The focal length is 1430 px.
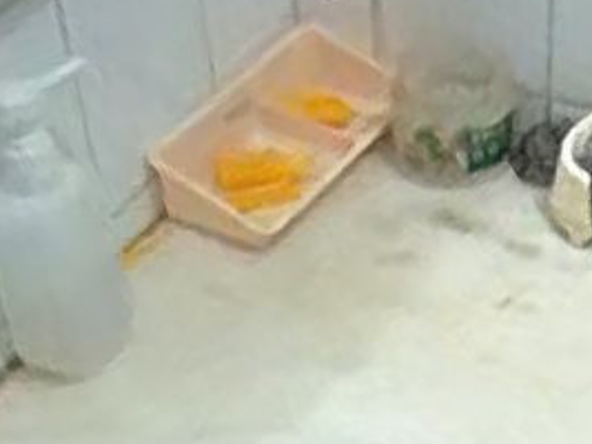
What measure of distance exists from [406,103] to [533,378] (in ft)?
0.968

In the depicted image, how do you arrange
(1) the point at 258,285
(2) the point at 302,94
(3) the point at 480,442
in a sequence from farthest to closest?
(2) the point at 302,94, (1) the point at 258,285, (3) the point at 480,442

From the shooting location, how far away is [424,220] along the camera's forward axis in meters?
1.075

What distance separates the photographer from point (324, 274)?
101.7 centimetres

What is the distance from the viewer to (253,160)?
3.614ft

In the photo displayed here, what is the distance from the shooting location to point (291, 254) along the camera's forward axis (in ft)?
3.381

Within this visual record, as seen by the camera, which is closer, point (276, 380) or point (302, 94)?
point (276, 380)

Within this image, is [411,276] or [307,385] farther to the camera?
[411,276]

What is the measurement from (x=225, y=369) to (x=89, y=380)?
96mm

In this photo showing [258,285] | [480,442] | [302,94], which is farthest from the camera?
[302,94]

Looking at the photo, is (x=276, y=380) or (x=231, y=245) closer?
(x=276, y=380)

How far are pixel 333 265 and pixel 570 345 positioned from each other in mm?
190

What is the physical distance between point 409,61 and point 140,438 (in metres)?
0.436

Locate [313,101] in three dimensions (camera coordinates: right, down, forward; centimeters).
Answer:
(1.4, -9.8, 117.4)

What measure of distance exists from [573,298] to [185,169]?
30.0cm

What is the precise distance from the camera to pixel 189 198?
3.454 feet

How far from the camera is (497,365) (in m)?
0.924

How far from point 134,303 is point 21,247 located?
0.096m

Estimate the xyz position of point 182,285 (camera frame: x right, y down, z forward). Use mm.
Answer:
(-79, 44, 995)

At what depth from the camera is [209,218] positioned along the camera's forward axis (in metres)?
1.047

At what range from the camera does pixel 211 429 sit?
900 millimetres

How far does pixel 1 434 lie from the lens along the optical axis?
36.11 inches

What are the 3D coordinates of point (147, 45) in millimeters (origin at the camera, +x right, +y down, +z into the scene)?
(-119, -141, 1155)
